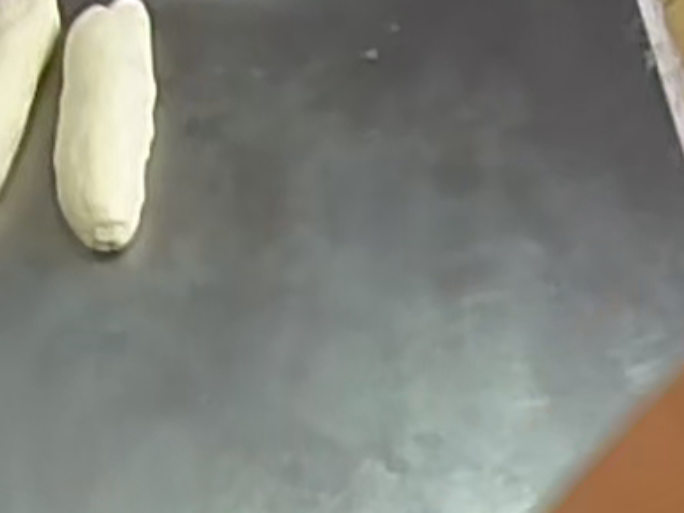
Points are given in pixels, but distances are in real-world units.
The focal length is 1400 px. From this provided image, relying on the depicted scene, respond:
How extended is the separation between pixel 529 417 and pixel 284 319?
11.2cm

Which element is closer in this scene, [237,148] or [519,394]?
[519,394]

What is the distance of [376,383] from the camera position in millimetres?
595

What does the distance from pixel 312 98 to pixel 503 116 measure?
93 millimetres

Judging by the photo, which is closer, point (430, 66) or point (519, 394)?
point (519, 394)

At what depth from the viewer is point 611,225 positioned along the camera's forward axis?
63.2 centimetres

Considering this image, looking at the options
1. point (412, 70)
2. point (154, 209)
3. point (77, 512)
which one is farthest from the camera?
point (412, 70)

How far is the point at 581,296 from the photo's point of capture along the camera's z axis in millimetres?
615

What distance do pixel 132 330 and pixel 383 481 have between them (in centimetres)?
13.2

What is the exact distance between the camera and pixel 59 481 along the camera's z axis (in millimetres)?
570

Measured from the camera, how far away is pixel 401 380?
1.952ft

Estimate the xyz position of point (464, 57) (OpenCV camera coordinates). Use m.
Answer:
(0.060, -0.099, 0.705)

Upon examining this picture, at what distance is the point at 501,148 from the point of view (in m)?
0.663

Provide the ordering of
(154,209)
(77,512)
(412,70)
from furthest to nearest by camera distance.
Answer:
(412,70) > (154,209) > (77,512)

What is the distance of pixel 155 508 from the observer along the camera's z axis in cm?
56.6

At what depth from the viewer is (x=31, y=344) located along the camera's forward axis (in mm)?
605

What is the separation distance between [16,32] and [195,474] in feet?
0.821

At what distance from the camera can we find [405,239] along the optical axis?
25.17 inches

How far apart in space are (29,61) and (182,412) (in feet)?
0.660

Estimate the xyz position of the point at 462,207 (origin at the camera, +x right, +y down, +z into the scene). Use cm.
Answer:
(5.4, -2.2, 64.8)

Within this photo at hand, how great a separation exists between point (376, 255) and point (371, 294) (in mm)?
23

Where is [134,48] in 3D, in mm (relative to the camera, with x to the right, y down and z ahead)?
(-103, -103, 686)

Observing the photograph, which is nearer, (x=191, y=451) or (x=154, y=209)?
(x=191, y=451)
